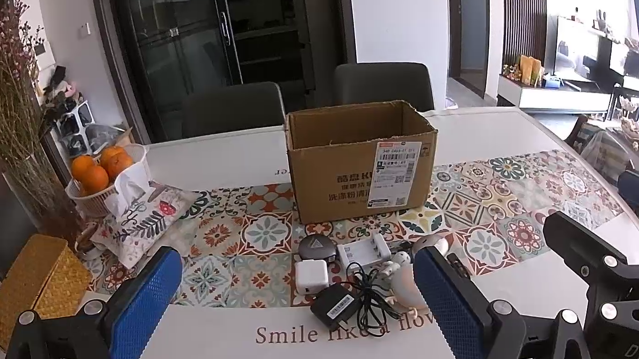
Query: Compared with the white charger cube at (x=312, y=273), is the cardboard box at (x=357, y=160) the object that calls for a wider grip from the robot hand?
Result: yes
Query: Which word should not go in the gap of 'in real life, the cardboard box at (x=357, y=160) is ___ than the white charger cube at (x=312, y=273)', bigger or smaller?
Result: smaller
